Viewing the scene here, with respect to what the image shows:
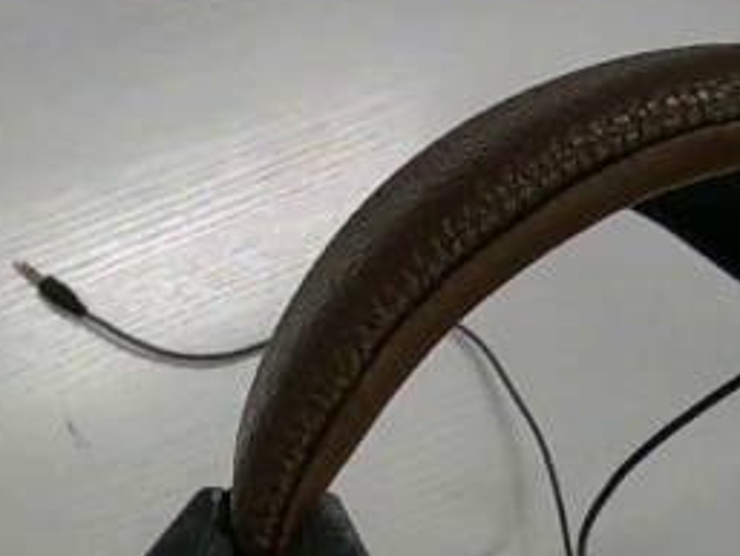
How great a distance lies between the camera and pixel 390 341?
0.12 m

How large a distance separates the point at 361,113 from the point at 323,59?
0.03 metres

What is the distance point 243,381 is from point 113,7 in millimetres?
170

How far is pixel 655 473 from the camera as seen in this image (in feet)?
1.58

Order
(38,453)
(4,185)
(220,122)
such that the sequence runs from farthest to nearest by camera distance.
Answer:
(220,122), (4,185), (38,453)

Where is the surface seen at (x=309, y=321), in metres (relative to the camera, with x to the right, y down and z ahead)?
(-0.007, 0.005, 0.125)

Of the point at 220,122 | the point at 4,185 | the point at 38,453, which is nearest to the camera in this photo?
the point at 38,453

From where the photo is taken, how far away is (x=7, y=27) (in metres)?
0.47

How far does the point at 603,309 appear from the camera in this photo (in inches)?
19.76

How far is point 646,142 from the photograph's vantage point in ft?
0.41

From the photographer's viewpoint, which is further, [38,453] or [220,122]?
[220,122]

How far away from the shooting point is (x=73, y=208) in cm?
44.9

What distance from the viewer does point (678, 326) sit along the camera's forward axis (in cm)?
51.0

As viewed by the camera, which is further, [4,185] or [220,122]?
[220,122]

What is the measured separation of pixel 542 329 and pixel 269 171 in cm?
13.5

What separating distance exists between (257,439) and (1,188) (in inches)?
13.82

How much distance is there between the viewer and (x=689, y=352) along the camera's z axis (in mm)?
507

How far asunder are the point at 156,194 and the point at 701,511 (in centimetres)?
26.6

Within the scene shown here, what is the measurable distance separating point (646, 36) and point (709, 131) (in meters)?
0.45

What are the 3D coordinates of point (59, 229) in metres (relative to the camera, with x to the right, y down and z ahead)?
(-0.124, -0.019, 0.445)

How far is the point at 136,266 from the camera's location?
449 mm

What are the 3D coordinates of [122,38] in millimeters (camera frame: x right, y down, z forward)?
(-105, -100, 479)
